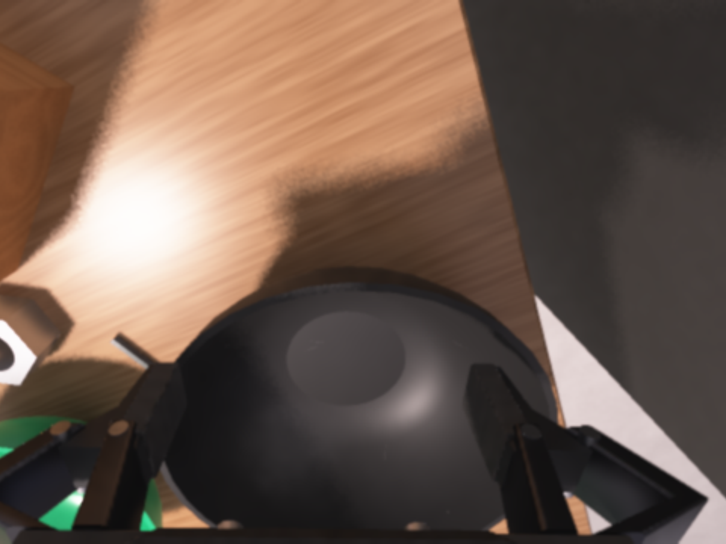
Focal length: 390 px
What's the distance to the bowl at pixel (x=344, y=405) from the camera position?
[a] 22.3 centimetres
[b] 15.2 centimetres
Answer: a
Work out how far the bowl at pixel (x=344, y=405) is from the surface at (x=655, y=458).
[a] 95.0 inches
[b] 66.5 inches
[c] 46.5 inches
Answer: b
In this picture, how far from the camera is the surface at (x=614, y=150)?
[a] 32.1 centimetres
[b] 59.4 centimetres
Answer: a
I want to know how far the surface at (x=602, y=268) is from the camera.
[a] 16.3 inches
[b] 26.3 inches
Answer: a
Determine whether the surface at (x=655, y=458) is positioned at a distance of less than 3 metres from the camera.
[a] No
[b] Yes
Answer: b
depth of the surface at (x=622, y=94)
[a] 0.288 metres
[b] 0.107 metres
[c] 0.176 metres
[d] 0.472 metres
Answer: a
